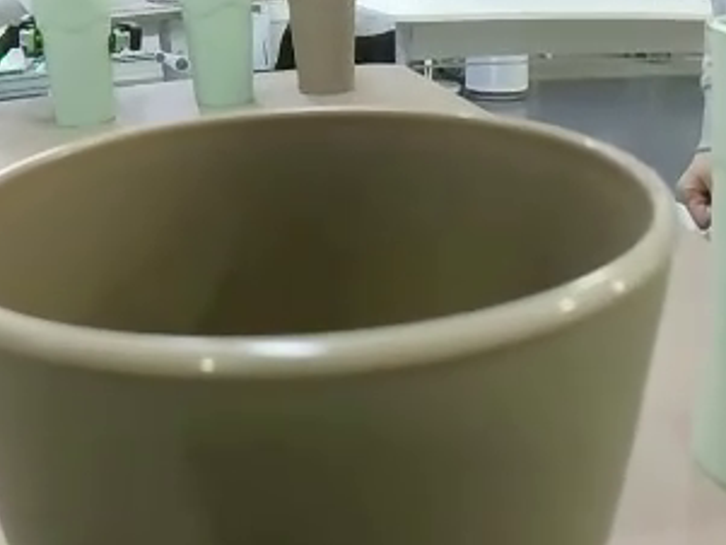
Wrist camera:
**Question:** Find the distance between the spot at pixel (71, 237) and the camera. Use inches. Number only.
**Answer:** 4.3

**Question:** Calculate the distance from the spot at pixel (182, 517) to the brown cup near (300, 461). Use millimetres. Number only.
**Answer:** 12

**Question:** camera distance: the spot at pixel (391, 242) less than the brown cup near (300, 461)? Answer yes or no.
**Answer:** No

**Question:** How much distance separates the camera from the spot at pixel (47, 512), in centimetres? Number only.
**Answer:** 7.3

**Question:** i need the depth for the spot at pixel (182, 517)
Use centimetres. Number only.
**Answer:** 6.8

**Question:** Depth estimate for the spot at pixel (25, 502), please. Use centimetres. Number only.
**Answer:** 7.5

